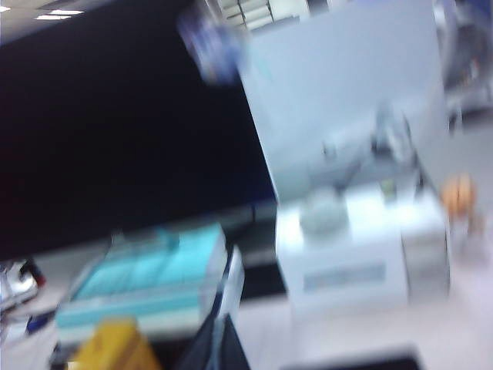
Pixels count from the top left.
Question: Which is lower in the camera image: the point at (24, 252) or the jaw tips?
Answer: The jaw tips are lower in the camera image.

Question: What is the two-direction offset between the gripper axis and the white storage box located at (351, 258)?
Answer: To line the gripper up with the white storage box located at (351, 258) in its own frame, it should move 14.6 cm to the right and 27.1 cm down.

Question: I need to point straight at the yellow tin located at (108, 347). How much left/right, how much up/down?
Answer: Move 16.5 cm to the left and 30.3 cm down to align with the yellow tin located at (108, 347).

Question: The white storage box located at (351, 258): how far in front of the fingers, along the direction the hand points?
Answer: Roughly 31.2 cm ahead of the tips.

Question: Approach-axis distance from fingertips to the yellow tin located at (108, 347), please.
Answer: 19.0 cm more.

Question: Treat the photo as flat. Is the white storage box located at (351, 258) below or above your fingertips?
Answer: In the photo, the white storage box located at (351, 258) is above the fingertips.

